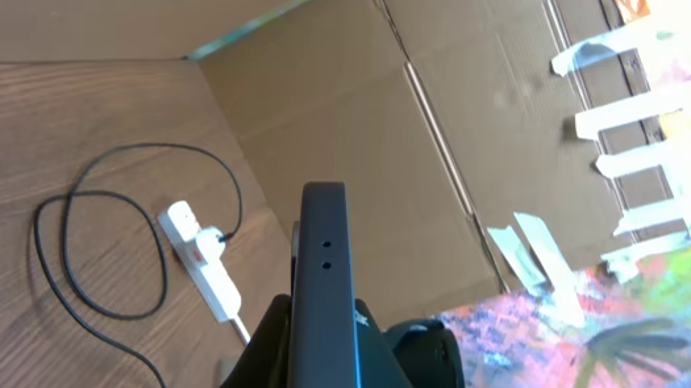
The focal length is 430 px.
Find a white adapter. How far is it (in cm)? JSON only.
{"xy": [198, 242], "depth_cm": 65.1}
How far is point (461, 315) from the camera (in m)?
1.046
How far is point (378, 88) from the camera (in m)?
0.951
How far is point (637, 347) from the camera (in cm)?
99.1
